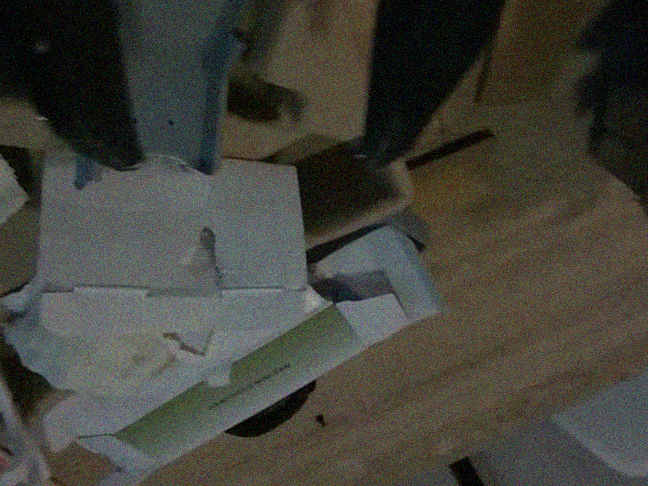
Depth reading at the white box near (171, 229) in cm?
15.5

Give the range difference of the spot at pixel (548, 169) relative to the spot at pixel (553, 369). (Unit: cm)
-17.0

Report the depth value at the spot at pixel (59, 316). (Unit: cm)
14.7

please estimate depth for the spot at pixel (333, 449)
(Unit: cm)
42.0

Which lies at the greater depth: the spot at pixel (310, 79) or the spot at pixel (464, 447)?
spot at pixel (464, 447)

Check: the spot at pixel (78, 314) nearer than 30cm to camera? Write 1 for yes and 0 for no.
1

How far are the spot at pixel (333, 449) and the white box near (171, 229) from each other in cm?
31.8

